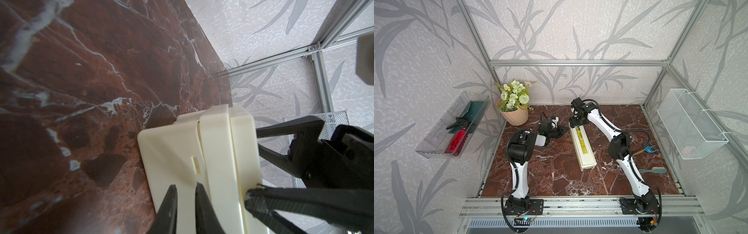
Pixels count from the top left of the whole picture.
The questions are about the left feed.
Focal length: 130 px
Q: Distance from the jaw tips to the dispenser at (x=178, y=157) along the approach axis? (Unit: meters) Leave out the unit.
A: 0.019
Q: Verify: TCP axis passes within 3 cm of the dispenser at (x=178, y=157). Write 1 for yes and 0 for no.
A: 1
